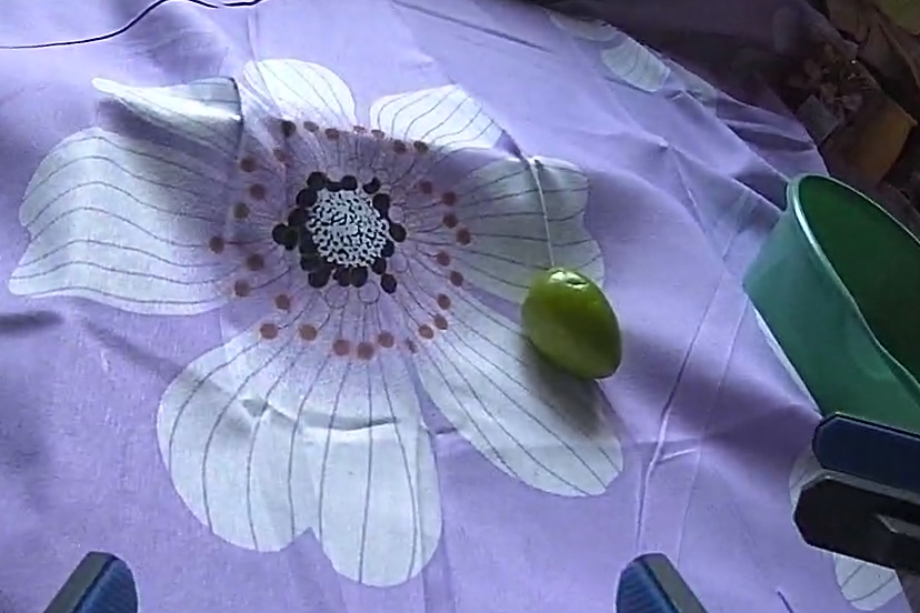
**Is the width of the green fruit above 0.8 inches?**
yes

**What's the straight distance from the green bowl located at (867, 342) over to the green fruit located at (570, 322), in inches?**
4.9 inches

